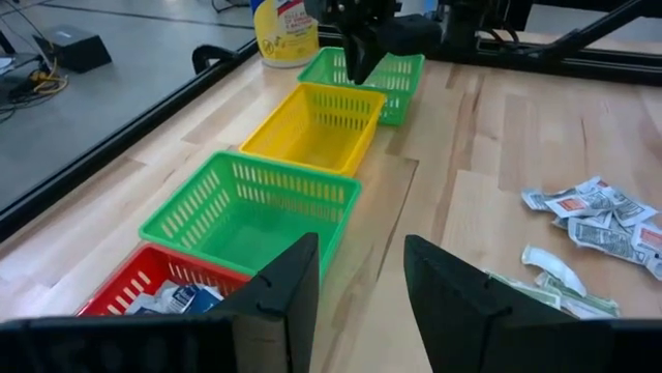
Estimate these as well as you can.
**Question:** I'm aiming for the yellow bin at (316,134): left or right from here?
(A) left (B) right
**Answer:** A

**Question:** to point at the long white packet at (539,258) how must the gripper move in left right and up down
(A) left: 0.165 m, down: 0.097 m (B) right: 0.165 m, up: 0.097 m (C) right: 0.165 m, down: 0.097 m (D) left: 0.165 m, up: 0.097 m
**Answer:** C

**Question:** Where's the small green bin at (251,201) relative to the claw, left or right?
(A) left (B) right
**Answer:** A

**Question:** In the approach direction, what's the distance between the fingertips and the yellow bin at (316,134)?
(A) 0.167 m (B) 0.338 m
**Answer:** B

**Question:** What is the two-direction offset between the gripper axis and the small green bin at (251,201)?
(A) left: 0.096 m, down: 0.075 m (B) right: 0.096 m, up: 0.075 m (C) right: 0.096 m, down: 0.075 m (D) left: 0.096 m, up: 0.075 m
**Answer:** A

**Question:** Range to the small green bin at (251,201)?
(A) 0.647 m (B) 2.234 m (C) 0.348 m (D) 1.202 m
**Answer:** C

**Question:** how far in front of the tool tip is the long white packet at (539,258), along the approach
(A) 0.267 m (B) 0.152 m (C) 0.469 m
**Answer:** B

